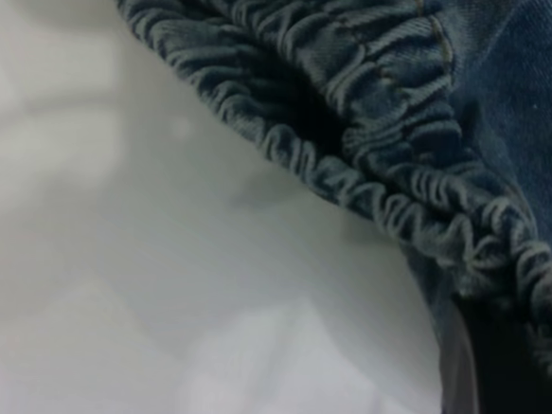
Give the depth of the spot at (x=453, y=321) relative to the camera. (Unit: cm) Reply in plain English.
Roughly 11.5 cm.
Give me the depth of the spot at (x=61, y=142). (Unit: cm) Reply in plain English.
Roughly 17.4 cm from the viewpoint.
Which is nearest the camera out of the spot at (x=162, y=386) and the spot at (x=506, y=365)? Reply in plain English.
The nearer one is the spot at (x=506, y=365).
